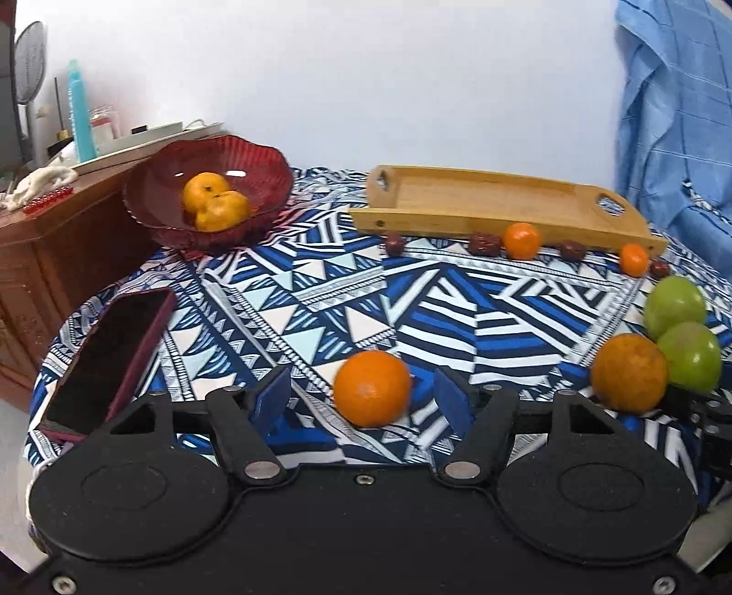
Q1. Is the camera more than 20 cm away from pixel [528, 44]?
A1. yes

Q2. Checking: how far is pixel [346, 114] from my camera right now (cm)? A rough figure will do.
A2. approximately 65 cm

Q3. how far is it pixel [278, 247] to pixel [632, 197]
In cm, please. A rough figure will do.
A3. approximately 81 cm

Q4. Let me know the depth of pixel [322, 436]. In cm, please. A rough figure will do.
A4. approximately 15 cm

